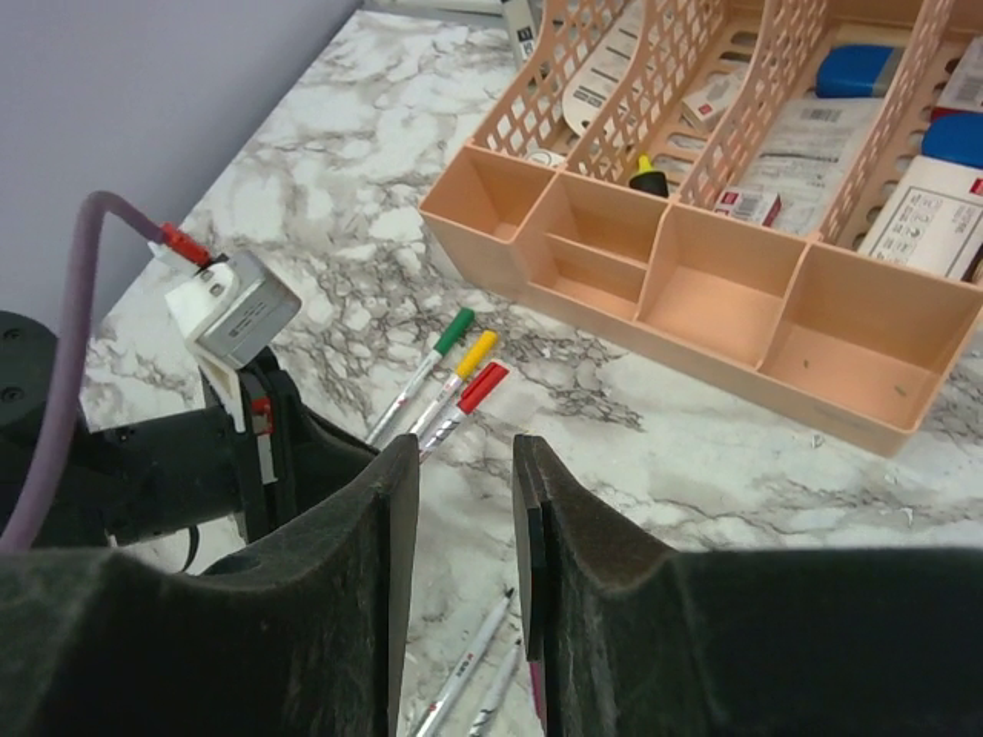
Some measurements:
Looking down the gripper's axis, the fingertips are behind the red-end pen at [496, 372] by 18.6 centimetres.
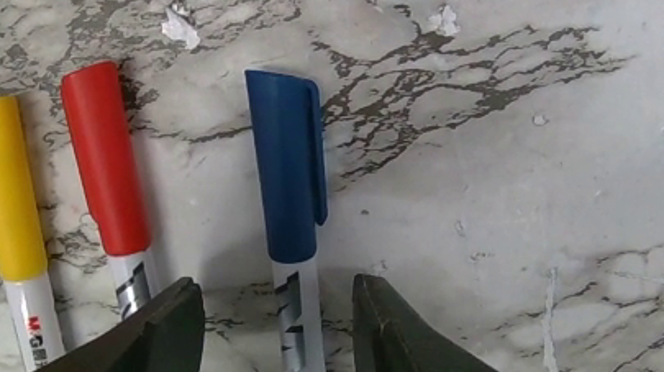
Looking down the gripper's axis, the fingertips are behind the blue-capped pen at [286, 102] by 1.8 centimetres.
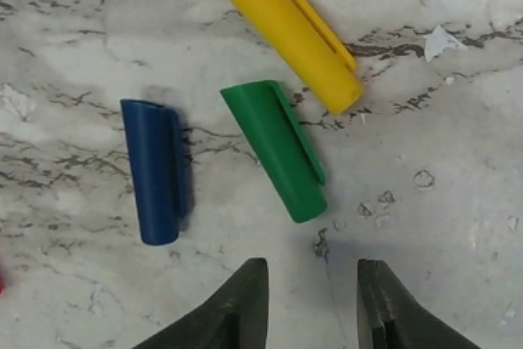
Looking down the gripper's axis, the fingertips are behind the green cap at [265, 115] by 3.1 centimetres.
